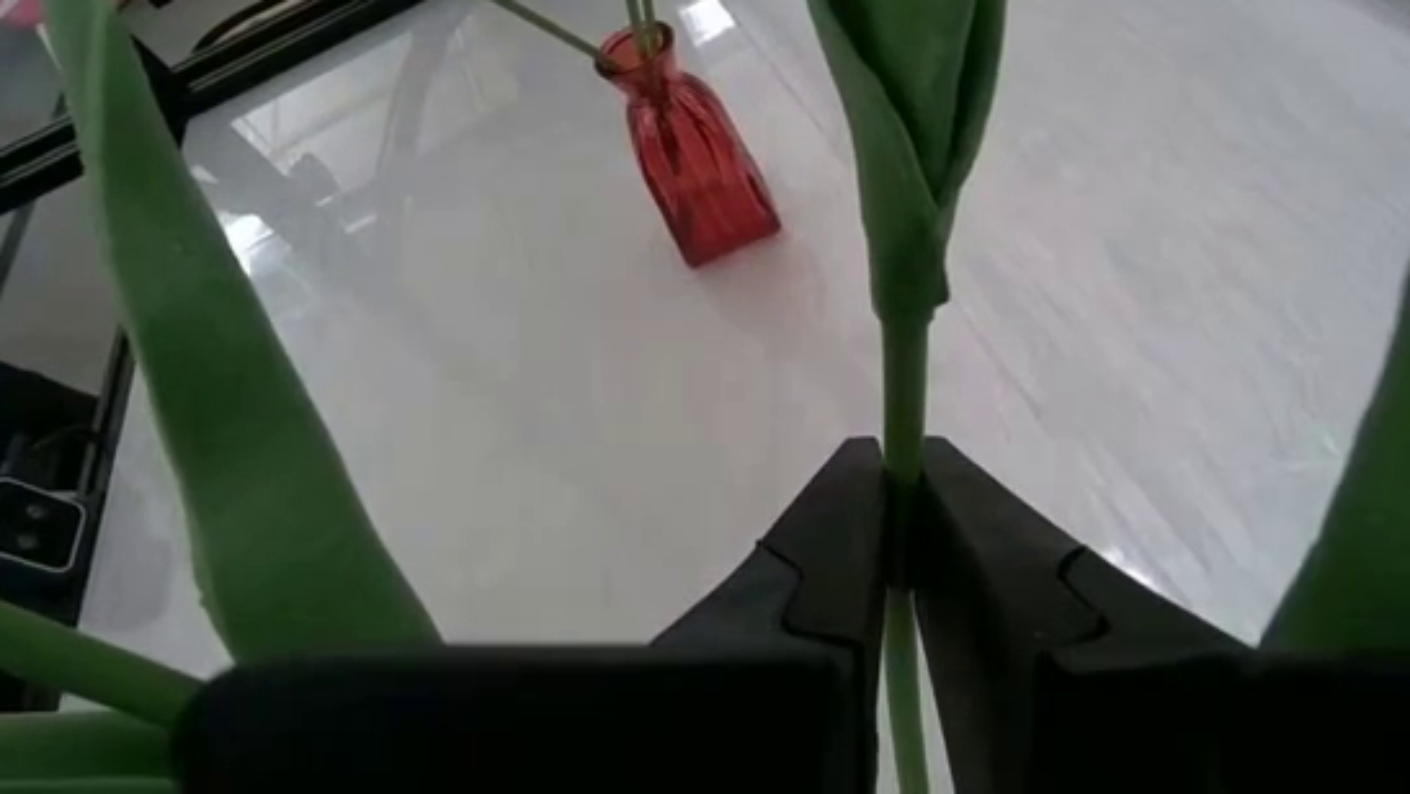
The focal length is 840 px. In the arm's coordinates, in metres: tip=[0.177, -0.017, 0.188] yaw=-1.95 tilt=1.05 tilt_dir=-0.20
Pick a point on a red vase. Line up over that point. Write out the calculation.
Red vase: pixel (699, 174)
Where the gripper would land: (1038, 766)
Gap right in the picture ≈ -0.113 m
Gap up in the picture ≈ 0.248 m
Picture right, in the arm's axes = (cos(yaw), sin(yaw)) = (cos(-1.95), sin(-1.95)) = (-0.370, -0.929)
Picture up, in the arm's axes = (-sin(yaw), cos(yaw)) = (0.929, -0.370)
Move = gap right · picture right + gap up · picture up = -0.113 · (-0.370, -0.929) + 0.248 · (0.929, -0.370) = (0.272, 0.013) m
Goal = tip + move = (0.177, -0.017) + (0.272, 0.013) = (0.449, -0.004) m
Length of the move = √(0.272² + 0.013²) = 0.272 m
Lined up to begin with (within 0.02 m)? 0.272 ≥ 0.02, so no
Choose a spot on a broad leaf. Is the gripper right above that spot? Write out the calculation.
Broad leaf: pixel (305, 589)
Where the gripper would land: (1038, 766)
Gap right in the picture ≈ -0.044 m
Gap up in the picture ≈ -0.026 m (measured in the arm's xy plane; from this camera angle, the point appears above the landing spot)
Picture right, in the arm's axes = (cos(yaw), sin(yaw)) = (cos(-1.95), sin(-1.95)) = (-0.370, -0.929)
Picture up, in the arm's axes = (-sin(yaw), cos(yaw)) = (0.929, -0.370)
Move = gap right · picture right + gap up · picture up = -0.044 · (-0.370, -0.929) + (-0.026) · (0.929, -0.370) = (-0.008, 0.050) m
Goal = tip + move = (0.177, -0.017) + (-0.008, 0.050) = (0.169, 0.033) m
Length of the move = √((-0.008)² + 0.050²) = 0.051 m
Lined up (within 0.02 m)? 0.051 ≥ 0.02, so no
